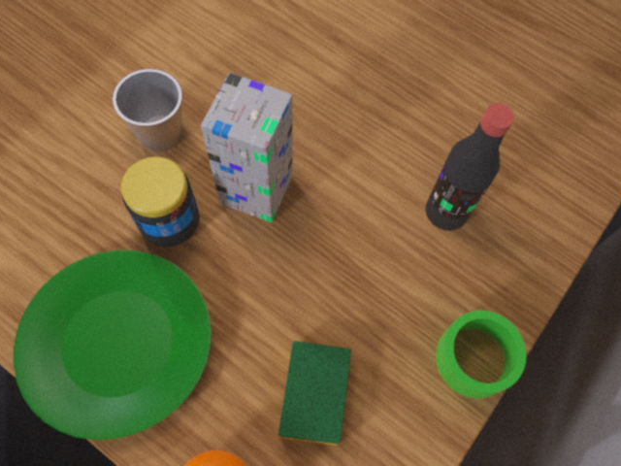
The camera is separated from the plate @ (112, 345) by 75.0 centimeters.
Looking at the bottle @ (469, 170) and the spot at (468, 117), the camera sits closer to the bottle @ (469, 170).
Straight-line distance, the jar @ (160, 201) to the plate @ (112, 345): 18.4 centimeters.
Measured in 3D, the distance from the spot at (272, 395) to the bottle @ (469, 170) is 34.7 centimeters.
